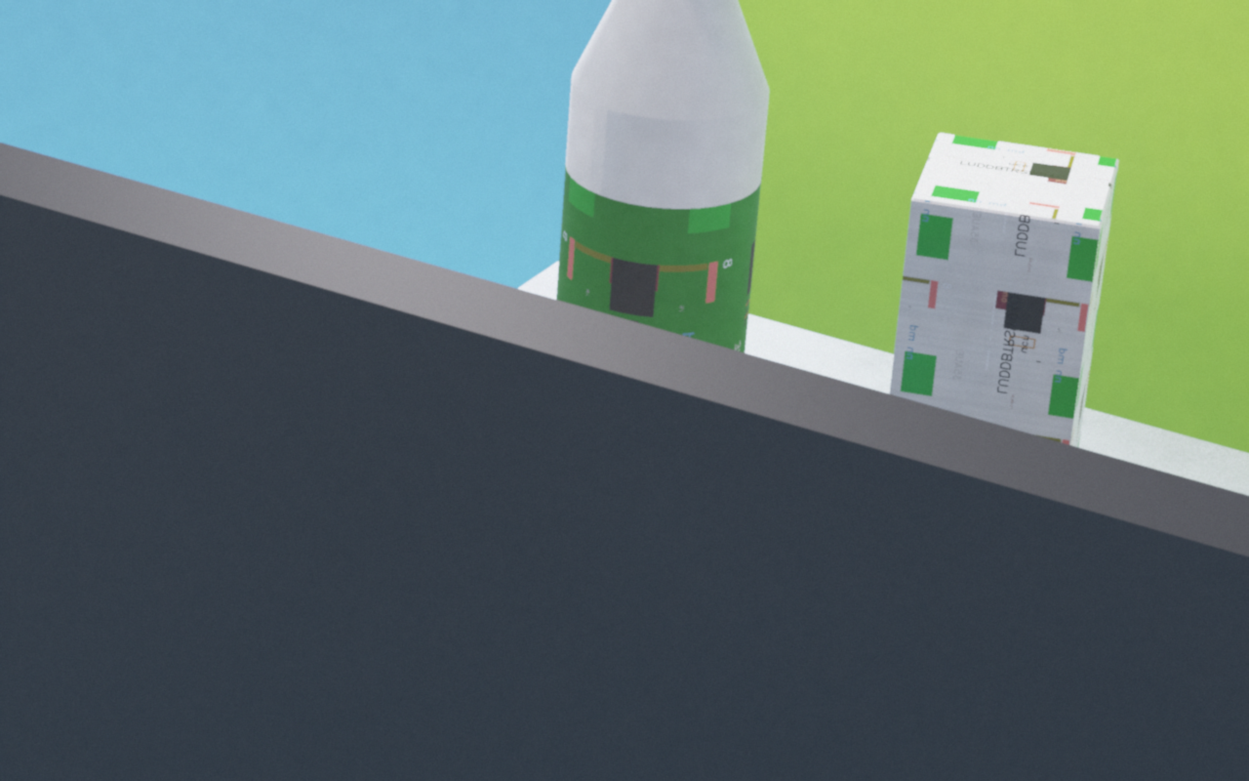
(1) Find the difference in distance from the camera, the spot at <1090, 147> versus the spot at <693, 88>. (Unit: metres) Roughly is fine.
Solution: 0.3 m
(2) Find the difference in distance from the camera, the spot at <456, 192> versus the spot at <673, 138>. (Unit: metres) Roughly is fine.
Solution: 2.0 m
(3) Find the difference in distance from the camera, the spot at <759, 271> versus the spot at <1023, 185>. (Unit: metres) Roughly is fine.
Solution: 0.5 m
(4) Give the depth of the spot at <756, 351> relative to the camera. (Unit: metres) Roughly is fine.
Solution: 1.6 m
